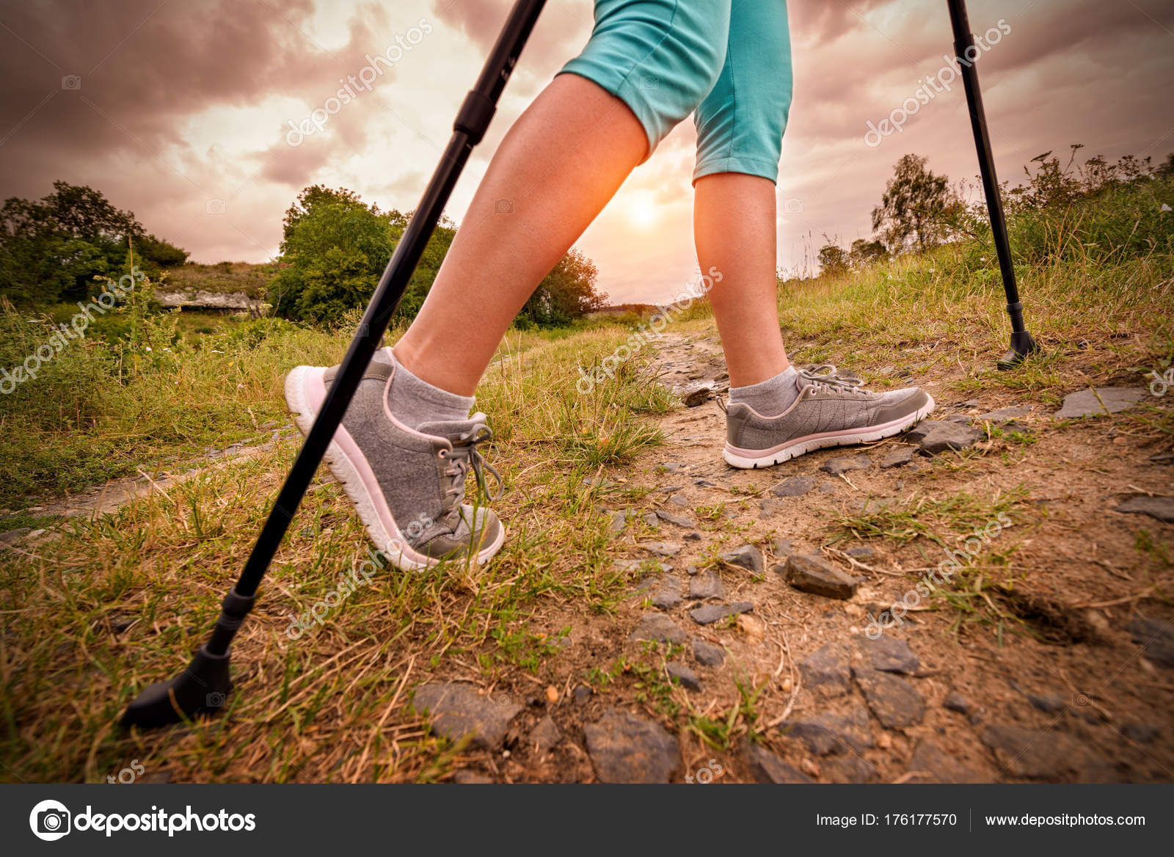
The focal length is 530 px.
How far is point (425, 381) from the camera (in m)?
0.466
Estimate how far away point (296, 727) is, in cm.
34.4
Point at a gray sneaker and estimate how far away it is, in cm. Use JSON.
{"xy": [403, 471], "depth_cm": 47.8}
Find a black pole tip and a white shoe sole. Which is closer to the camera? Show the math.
Black pole tip: at (183, 694), depth ~ 34.3 cm
White shoe sole: at (363, 479), depth ~ 46.3 cm
Depths: 34.3 < 46.3
Closer to the camera: black pole tip
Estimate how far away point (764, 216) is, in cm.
66.2
